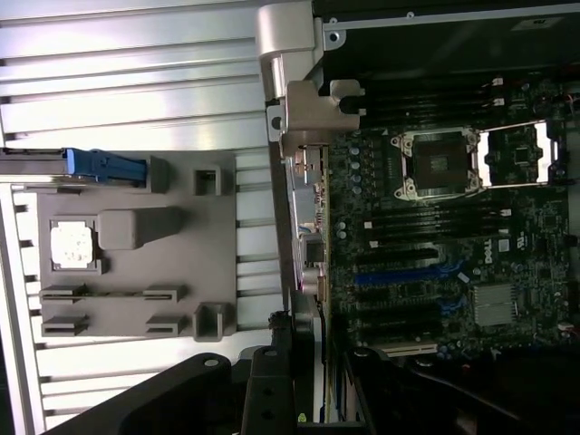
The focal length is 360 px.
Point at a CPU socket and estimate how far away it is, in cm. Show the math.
Pixel: (439, 156)
Edges: (403, 166), (477, 162)
Apparent span = √((477 − 403)² + (166 − 162)²) = 74 px
True span ≈ 7.9 cm
Distance from the camera = focal length × true span ÷ apparent span = 360 × 7.9 ÷ 74 = 38.4 cm
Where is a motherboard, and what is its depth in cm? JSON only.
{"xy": [441, 197], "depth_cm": 38.2}
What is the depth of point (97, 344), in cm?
40.9
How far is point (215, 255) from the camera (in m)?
0.398
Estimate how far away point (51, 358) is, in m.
0.411
